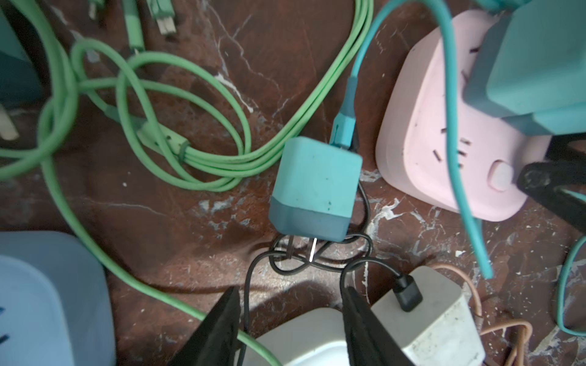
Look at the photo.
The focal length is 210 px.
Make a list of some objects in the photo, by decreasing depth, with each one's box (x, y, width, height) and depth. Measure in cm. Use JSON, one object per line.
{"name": "beige cable", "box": [428, 263, 105, 103], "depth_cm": 17.0}
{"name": "white power adapter", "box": [244, 267, 241, 99], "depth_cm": 12.0}
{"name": "pink power strip", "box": [376, 10, 175, 211], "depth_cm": 11.0}
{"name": "teal power adapter", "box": [269, 93, 93, 149], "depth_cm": 10.6}
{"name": "green cable", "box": [0, 0, 374, 320], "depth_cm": 9.4}

